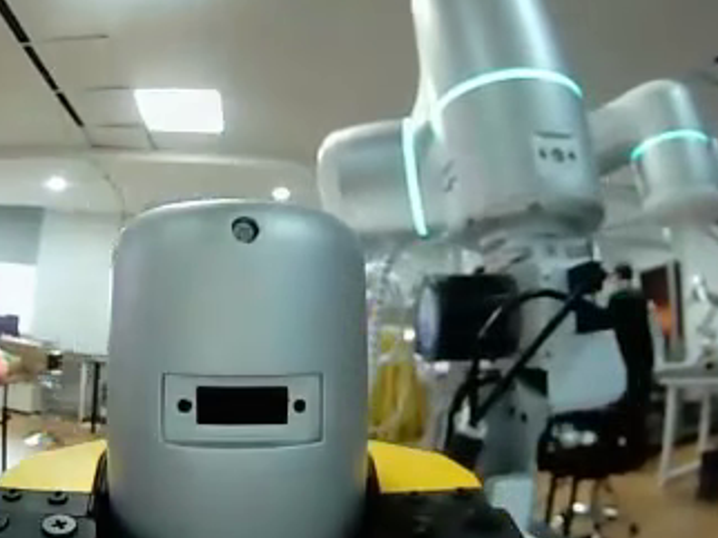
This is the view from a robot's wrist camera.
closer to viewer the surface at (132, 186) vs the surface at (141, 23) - the surface at (141, 23)
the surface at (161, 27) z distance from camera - 219 cm
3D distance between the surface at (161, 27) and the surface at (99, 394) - 361 cm
